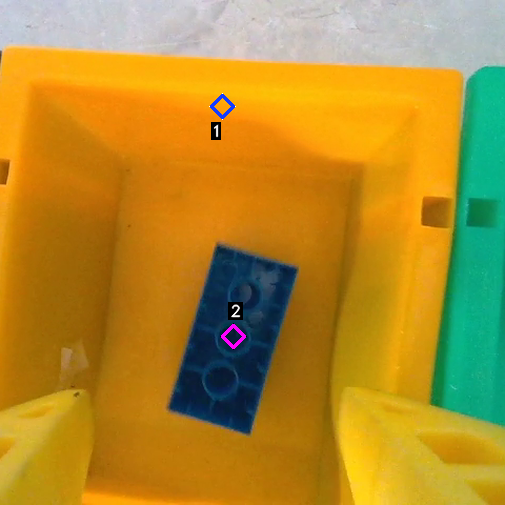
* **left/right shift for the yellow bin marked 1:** Right 0.2cm
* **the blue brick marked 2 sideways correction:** Right 0.8cm
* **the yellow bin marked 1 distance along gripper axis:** 5.2cm
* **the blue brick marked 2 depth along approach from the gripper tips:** 5.7cm
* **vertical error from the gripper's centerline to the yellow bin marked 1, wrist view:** Up 5.9cm
